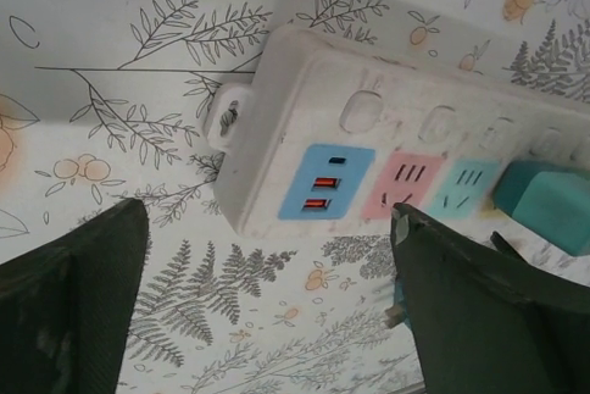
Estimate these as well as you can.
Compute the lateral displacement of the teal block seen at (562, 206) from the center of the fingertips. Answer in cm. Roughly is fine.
right: 13cm
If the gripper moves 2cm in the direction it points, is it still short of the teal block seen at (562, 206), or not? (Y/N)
Y
